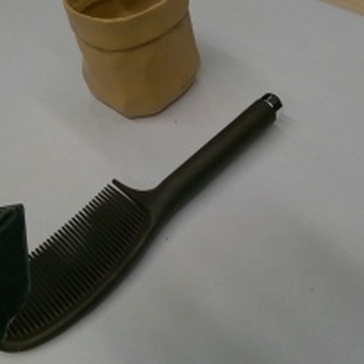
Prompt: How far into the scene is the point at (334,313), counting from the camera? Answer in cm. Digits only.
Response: 19

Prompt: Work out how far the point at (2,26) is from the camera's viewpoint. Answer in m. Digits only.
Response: 0.37

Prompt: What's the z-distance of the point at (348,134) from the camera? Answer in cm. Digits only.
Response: 26

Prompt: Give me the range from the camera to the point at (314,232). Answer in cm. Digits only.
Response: 21

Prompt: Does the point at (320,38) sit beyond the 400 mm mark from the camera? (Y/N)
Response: N

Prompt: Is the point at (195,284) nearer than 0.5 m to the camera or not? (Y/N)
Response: Y

